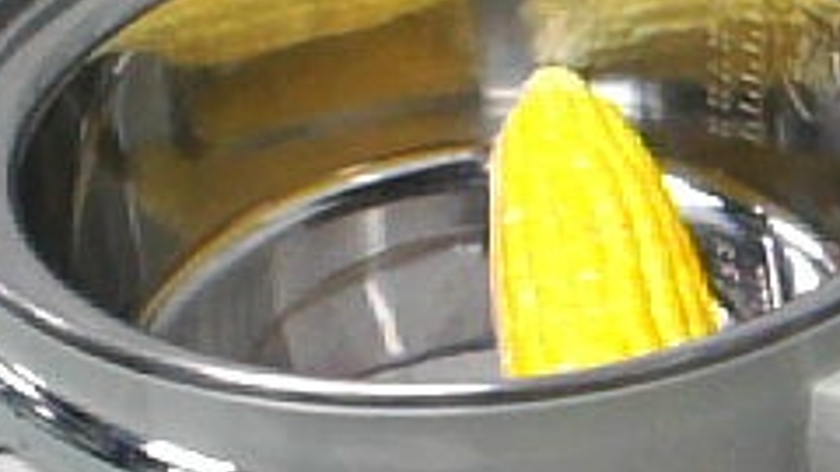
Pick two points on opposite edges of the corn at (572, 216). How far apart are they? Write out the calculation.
Physical size: about 4.5 cm
Opposite edges: (492, 233), (674, 196)
Apparent size = sqrt((674 - 492)^2 + (233 - 196)^2) = 186 px
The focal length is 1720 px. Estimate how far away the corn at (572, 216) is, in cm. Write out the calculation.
Depth = focal length * physical size / apparent size = 1720 * 4.5 / 186 = 41.6 cm
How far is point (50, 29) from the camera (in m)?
0.408
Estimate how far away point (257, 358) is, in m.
0.462
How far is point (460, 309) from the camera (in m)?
0.486
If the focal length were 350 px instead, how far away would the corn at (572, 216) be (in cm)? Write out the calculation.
Depth = focal length * physical size / apparent size = 350 * 4.5 / 186 = 8.5 cm
